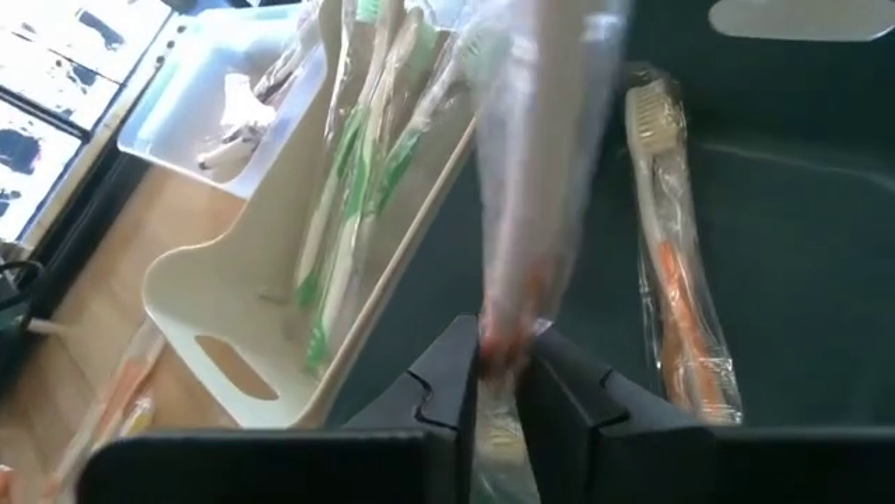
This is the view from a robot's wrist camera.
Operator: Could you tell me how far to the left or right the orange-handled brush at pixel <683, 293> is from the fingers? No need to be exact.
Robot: 0.06 m to the right
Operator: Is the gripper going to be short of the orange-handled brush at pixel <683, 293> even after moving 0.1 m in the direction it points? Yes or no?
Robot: no
